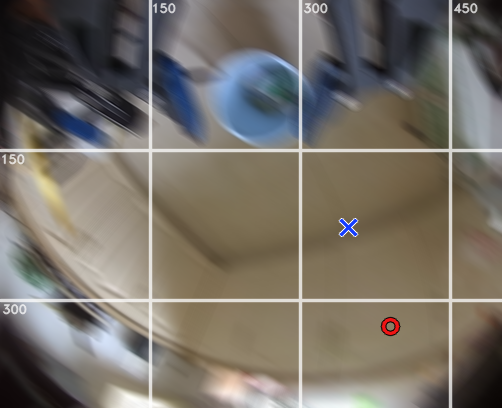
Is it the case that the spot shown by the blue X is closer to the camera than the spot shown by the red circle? no
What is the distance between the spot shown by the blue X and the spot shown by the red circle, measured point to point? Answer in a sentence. Going straight from the spot shown by the blue X to the spot shown by the red circle covers 25.6 in.
